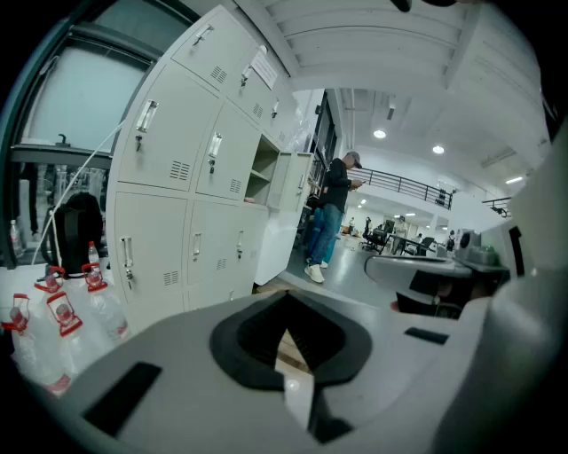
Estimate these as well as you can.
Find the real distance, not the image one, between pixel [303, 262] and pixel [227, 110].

About 5.8 feet

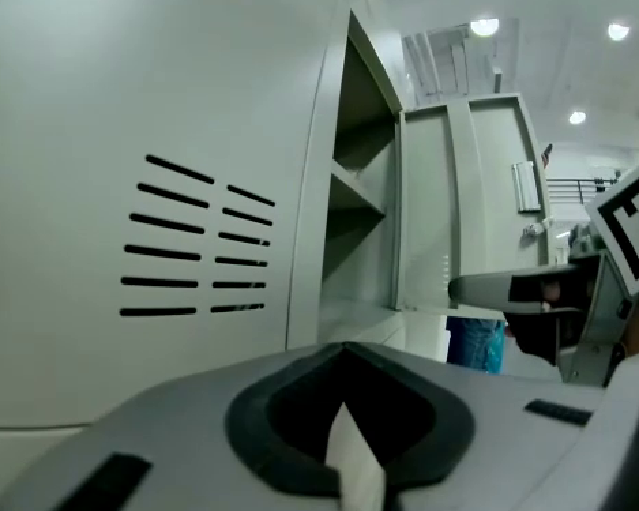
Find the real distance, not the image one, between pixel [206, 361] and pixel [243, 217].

About 0.2 feet

